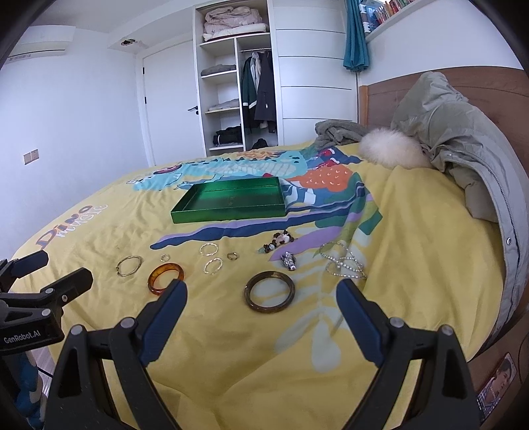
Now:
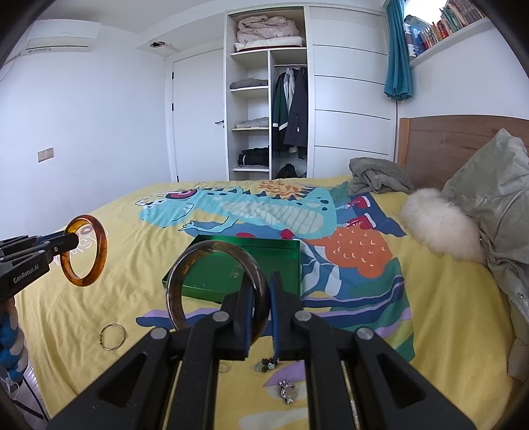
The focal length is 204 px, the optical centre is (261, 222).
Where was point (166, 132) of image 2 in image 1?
[141, 125]
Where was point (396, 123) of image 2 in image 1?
[357, 92]
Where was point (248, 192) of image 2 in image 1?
[228, 159]
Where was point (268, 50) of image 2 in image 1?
[235, 38]
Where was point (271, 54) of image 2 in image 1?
[237, 41]
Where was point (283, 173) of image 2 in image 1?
[256, 146]
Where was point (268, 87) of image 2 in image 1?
[236, 71]
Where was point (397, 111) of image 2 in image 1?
[357, 81]
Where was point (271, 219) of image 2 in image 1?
[252, 170]
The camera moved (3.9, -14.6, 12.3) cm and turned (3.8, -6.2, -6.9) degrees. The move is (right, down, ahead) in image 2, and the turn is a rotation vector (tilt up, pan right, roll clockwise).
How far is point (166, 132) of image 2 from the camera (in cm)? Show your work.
In image 1: (141, 125)
Lens distortion: too large to triangulate
Estimated depth ≈ 233.7 cm
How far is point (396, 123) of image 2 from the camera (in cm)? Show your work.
In image 1: (357, 92)
Lens distortion: too large to triangulate
Estimated depth ≈ 120.7 cm
